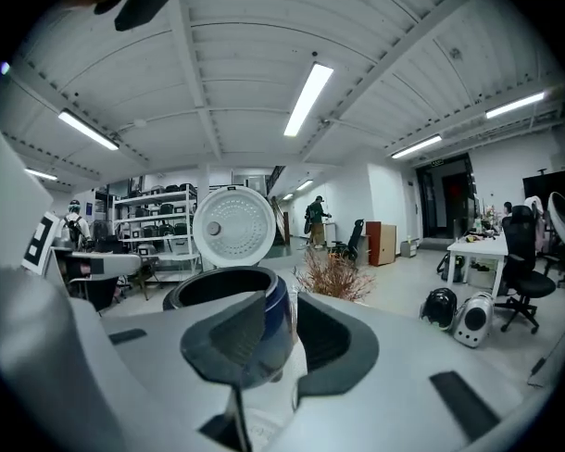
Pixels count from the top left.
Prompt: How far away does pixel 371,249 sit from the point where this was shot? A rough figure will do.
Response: 2.81 m.

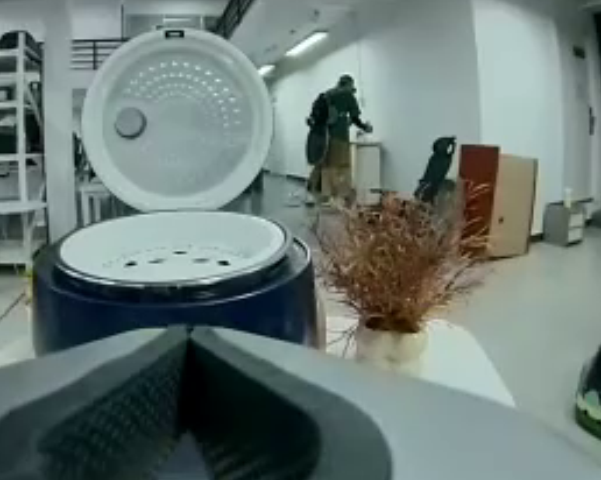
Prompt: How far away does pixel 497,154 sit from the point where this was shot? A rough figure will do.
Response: 2.92 m.

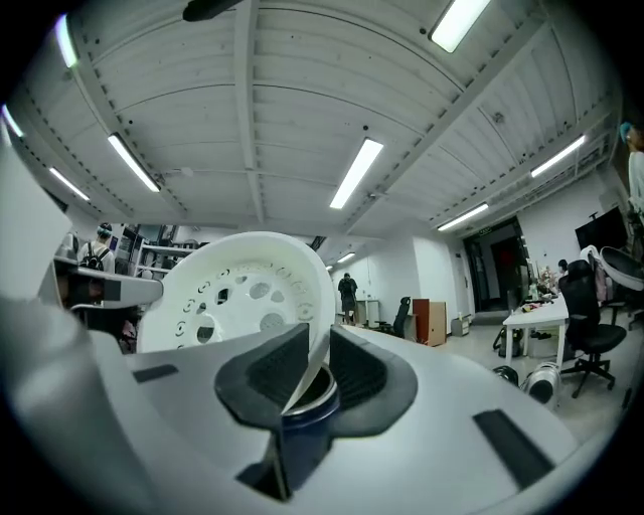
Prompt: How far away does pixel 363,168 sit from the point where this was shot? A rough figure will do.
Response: 1.52 m.

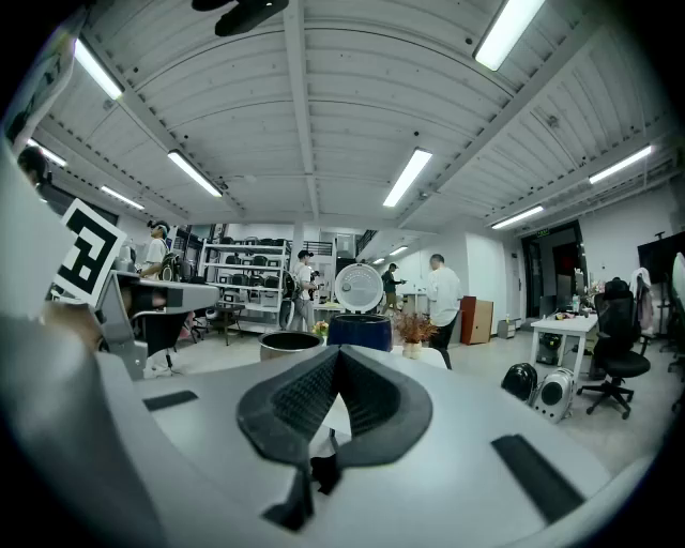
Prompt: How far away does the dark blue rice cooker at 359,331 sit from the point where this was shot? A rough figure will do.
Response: 0.58 m.

